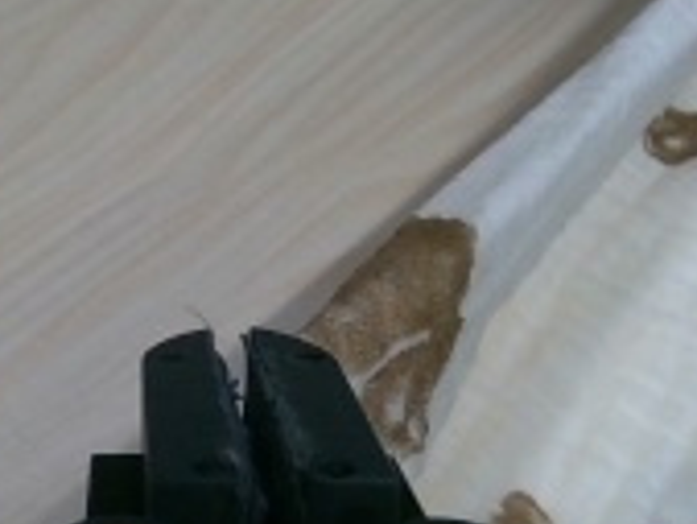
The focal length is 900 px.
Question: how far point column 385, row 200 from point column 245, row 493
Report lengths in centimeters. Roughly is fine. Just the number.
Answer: 17

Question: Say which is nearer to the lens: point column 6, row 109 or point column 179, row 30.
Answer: point column 6, row 109

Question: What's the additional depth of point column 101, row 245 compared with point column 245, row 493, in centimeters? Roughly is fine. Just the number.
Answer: 13

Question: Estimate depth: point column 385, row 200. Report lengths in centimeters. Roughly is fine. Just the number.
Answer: 25

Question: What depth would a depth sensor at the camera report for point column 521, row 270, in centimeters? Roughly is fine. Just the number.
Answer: 23

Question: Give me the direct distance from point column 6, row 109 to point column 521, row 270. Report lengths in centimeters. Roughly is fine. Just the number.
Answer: 14

